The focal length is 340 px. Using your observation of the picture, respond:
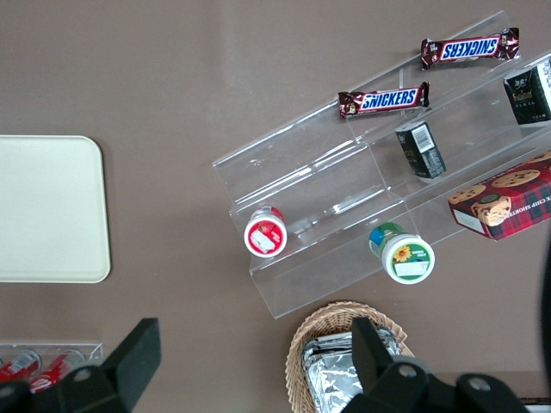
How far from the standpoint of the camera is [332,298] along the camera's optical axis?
0.612 metres

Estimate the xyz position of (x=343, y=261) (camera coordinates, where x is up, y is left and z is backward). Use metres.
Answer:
(-0.093, -0.100, -0.546)

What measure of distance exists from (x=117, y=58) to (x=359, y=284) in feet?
1.800

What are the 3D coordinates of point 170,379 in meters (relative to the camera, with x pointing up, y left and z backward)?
(-0.329, 0.207, -0.642)

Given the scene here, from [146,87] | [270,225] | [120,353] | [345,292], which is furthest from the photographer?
[345,292]

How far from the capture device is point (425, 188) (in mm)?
527

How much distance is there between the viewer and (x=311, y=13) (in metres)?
0.525

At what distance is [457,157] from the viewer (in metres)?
0.557

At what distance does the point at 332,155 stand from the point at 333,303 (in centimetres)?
26.2

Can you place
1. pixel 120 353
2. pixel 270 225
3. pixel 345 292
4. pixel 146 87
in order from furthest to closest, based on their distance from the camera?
pixel 345 292
pixel 146 87
pixel 270 225
pixel 120 353

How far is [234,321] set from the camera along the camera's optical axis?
620 millimetres

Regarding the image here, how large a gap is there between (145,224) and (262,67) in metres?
0.327

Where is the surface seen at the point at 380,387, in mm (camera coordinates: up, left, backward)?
(-51, -28, -95)

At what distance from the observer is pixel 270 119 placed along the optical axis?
55.3 cm

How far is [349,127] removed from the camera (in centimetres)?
55.3

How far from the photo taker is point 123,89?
54.9cm

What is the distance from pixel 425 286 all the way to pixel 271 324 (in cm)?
28.3

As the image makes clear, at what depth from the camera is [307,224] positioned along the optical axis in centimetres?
58.7

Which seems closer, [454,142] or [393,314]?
[454,142]

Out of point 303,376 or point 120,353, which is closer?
point 120,353

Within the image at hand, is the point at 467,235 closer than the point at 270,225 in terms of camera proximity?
No

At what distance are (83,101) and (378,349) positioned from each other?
602mm

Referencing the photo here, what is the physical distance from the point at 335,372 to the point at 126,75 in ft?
1.888
